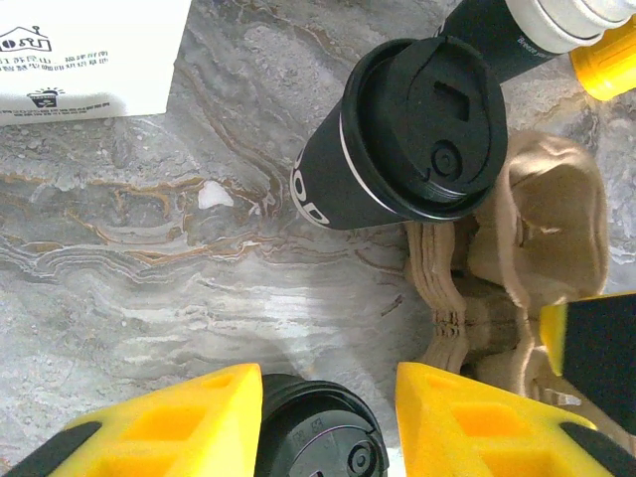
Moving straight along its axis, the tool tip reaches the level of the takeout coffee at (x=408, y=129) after 0.094 metres.
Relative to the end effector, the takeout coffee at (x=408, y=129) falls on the right.
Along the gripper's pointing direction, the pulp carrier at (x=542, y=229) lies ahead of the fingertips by 0.183 metres.
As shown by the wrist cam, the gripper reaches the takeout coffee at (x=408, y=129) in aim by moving up.
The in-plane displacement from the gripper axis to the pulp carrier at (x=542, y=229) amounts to 0.152 metres right and 0.040 metres down.
